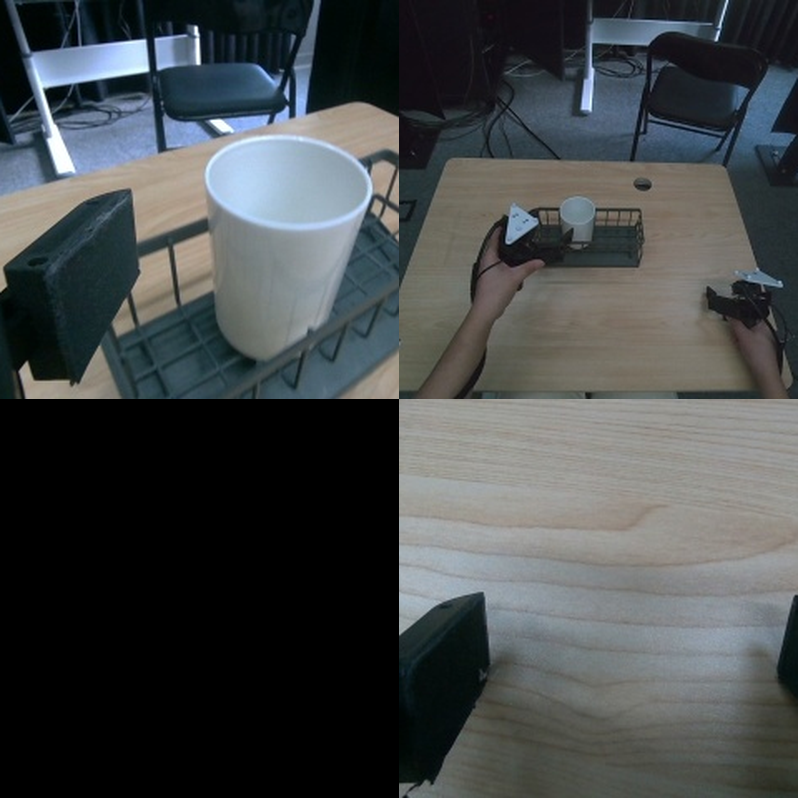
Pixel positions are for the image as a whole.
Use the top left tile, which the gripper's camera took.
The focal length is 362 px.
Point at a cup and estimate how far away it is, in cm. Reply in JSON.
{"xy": [283, 242], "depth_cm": 13.5}
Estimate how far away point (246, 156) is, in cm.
18.2
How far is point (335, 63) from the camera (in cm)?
141.3
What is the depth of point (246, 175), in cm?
18.7
